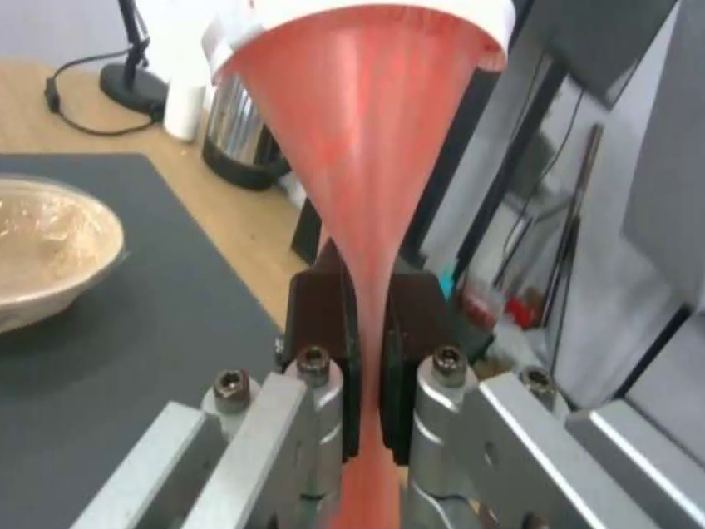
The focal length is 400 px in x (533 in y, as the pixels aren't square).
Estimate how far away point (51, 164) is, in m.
0.60
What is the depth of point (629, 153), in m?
2.24
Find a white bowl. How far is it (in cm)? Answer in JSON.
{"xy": [12, 244], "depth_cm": 43.0}
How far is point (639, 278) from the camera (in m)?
2.28
